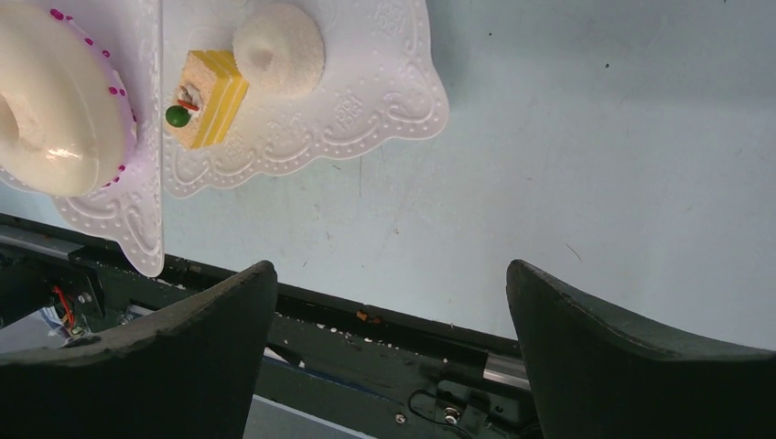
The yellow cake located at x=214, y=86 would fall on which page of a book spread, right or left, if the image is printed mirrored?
Right
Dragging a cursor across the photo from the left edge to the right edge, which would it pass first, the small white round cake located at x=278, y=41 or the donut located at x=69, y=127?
The donut
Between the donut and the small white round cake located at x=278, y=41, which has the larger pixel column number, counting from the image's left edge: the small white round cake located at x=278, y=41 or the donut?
The small white round cake
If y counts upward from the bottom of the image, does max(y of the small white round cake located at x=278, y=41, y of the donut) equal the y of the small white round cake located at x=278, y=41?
Yes
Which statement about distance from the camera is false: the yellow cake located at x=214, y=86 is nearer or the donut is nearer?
The yellow cake is nearer
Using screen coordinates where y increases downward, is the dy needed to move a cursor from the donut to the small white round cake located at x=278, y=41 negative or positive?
Negative
